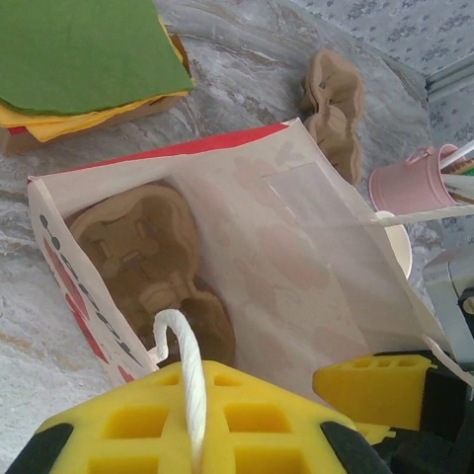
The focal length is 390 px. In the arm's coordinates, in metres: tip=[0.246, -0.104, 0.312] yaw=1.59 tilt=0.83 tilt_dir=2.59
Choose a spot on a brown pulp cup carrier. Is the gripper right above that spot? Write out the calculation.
Brown pulp cup carrier: at (147, 272)
Spot straight below the gripper: (22, 341)
Gap right in the image ~ 0.100 m
Gap up in the image ~ 0.064 m
Image right, in the arm's axes = (cos(yaw), sin(yaw)) = (cos(1.59), sin(1.59)) = (-0.019, 1.000)
Image up, in the arm's axes = (-sin(yaw), cos(yaw)) = (-1.000, -0.019)
Move = gap right * image right + gap up * image up = 0.100 * (-0.019, 1.000) + 0.064 * (-1.000, -0.019) = (-0.066, 0.099) m
New position = tip + move = (0.246, -0.104) + (-0.066, 0.099) = (0.180, -0.005) m
Length of the move = sqrt((-0.066)**2 + 0.099**2) = 0.119 m
Lined up (within 0.02 m)? 0.119 >= 0.02, so no
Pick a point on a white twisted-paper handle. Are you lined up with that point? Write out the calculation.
White twisted-paper handle: at (196, 425)
Spot straight below the gripper: (22, 341)
Gap right in the image ~ -0.015 m (measured parallel to the ground, though from here the point appears right of the landing spot)
Gap up in the image ~ -0.003 m
Image right, in the arm's axes = (cos(yaw), sin(yaw)) = (cos(1.59), sin(1.59)) = (-0.019, 1.000)
Image up, in the arm's axes = (-sin(yaw), cos(yaw)) = (-1.000, -0.019)
Move = gap right * image right + gap up * image up = -0.015 * (-0.019, 1.000) + (-0.003) * (-1.000, -0.019) = (0.003, -0.015) m
New position = tip + move = (0.246, -0.104) + (0.003, -0.015) = (0.249, -0.119) m
Length of the move = sqrt(0.003**2 + (-0.015)**2) = 0.015 m
Lined up (within 0.02 m)? 0.015 < 0.02, so yes
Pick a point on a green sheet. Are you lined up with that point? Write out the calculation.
Green sheet: at (48, 56)
Spot straight below the gripper: (22, 341)
Gap right in the image ~ -0.009 m (measured parallel to the ground, though from here the point appears right of the landing spot)
Gap up in the image ~ 0.246 m
Image right, in the arm's axes = (cos(yaw), sin(yaw)) = (cos(1.59), sin(1.59)) = (-0.019, 1.000)
Image up, in the arm's axes = (-sin(yaw), cos(yaw)) = (-1.000, -0.019)
Move = gap right * image right + gap up * image up = -0.009 * (-0.019, 1.000) + 0.246 * (-1.000, -0.019) = (-0.246, -0.014) m
New position = tip + move = (0.246, -0.104) + (-0.246, -0.014) = (0.000, -0.118) m
Length of the move = sqrt((-0.246)**2 + (-0.014)**2) = 0.246 m
Lined up (within 0.02 m)? 0.246 >= 0.02, so no
